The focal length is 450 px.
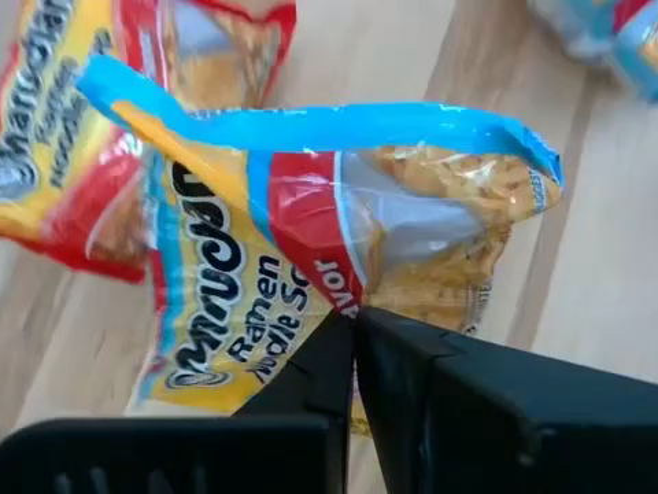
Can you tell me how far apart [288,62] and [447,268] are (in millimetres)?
168

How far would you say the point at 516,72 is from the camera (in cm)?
26.2

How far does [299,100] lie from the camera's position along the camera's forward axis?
232 millimetres

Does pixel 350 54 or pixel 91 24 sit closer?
pixel 91 24

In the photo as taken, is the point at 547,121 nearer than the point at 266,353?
No

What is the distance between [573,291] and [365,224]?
8.49 inches

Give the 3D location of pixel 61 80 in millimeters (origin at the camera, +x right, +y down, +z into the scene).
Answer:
(-106, -66, 170)

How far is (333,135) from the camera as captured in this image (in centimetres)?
10.1

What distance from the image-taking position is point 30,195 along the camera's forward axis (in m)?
0.167

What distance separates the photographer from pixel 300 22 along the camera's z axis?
23.5 cm

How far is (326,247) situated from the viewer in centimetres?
9.8

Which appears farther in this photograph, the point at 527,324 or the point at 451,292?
the point at 527,324

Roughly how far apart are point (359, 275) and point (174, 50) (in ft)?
0.446

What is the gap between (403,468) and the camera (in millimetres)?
71

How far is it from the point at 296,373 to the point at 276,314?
0.175ft

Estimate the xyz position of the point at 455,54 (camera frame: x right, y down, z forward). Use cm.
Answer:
(7.1, -10.9, 25.4)

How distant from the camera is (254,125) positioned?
0.102m

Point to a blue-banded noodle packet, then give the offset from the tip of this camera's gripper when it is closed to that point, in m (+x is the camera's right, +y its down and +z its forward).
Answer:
(335, 233), offset (-0.004, -0.023, -0.012)
